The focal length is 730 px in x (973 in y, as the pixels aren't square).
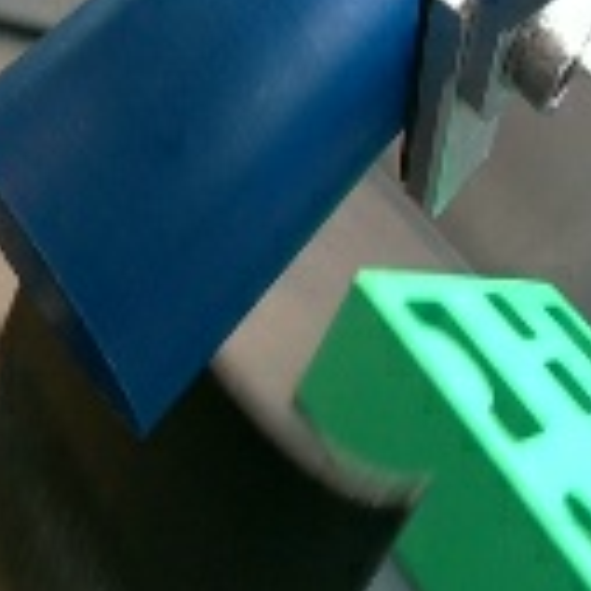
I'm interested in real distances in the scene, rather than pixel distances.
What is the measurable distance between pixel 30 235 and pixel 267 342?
0.762ft

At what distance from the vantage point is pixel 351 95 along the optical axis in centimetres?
11.3

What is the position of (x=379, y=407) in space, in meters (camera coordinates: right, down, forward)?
(0.032, 0.031, 0.282)

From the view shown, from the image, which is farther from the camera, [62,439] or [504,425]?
[504,425]

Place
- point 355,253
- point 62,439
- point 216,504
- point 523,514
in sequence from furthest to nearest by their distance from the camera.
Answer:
point 355,253, point 523,514, point 62,439, point 216,504

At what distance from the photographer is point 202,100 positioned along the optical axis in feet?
0.335

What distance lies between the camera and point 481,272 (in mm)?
573

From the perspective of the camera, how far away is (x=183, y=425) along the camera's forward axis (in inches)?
7.32

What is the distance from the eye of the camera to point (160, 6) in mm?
106

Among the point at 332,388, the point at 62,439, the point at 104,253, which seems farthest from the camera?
the point at 332,388

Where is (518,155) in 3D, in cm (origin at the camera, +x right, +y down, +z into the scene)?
(17.7, -8.3, 56.8)

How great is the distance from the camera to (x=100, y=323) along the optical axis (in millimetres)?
98

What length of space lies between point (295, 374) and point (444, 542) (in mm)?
86

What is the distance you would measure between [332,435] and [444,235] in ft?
1.057

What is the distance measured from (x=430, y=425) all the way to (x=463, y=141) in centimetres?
15.5

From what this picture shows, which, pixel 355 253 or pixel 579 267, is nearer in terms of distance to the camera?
pixel 355 253

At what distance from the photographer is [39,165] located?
9.8 cm

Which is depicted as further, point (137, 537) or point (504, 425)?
point (504, 425)

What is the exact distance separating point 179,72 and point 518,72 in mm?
51

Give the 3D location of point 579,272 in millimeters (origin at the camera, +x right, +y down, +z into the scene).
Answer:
(213, -14, 543)

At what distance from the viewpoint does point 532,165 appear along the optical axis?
1.848 ft

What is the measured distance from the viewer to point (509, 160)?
0.571 metres
